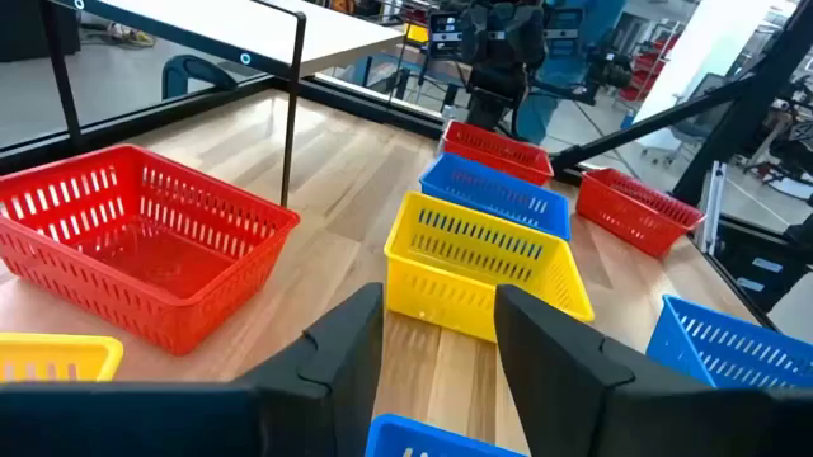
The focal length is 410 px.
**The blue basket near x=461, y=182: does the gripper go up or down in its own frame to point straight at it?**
down

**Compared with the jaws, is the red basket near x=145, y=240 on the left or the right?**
left

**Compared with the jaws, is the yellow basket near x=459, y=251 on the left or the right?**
right

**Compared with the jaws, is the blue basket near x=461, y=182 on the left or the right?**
right

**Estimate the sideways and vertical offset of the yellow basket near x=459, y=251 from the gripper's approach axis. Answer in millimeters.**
right: 36 mm, down: 96 mm

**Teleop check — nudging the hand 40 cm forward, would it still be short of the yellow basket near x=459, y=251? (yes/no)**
no

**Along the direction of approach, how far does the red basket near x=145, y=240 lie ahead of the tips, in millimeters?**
189 mm

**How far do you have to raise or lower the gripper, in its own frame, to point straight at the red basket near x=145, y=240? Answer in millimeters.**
down: 55 mm

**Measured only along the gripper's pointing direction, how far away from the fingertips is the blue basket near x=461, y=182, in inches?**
15.4 in

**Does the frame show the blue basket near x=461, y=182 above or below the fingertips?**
above

